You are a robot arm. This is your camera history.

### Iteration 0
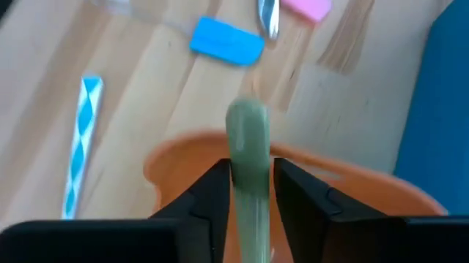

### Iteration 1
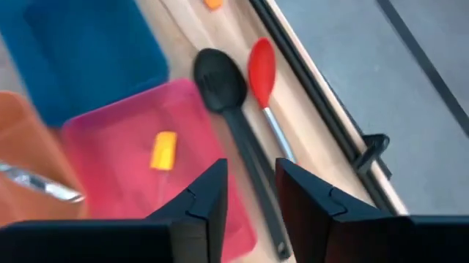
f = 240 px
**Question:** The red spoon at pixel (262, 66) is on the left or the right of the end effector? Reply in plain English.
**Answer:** To grasp the red spoon at pixel (262, 66), the jaws have to slide right.

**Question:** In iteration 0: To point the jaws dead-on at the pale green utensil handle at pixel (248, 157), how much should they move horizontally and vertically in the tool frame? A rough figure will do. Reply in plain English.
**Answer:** Getting the TCP in line with the pale green utensil handle at pixel (248, 157) takes 0.00 meters left and 0.01 meters up.

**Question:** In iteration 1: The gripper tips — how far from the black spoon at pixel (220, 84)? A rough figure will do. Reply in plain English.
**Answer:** The Euclidean distance from the gripper fingertips to the black spoon at pixel (220, 84) is 0.30 meters.

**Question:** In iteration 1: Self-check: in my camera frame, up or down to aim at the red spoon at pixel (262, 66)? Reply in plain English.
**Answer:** In the camera picture, the jaws need to travel toward the red spoon at pixel (262, 66) by going up.

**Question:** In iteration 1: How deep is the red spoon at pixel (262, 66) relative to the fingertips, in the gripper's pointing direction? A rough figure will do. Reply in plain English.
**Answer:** The gripper's remaining advance to be level with the red spoon at pixel (262, 66) is 0.30 meters.

